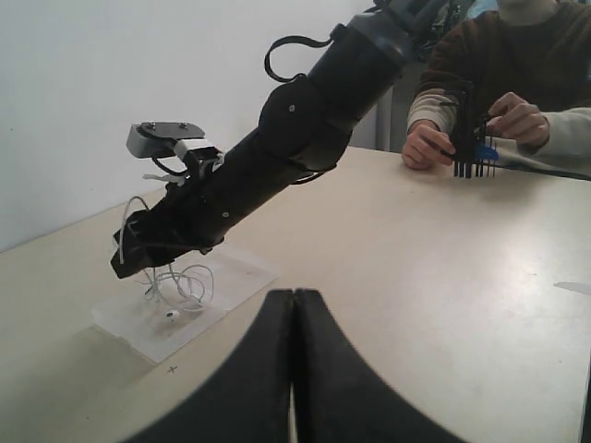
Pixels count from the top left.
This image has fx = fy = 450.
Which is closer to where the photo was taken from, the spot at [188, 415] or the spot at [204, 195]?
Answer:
It looks like the spot at [188, 415] is nearer.
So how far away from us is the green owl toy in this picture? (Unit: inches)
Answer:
I don't see the green owl toy anywhere in the frame.
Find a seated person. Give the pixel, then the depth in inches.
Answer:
[517, 111], 29.4 in
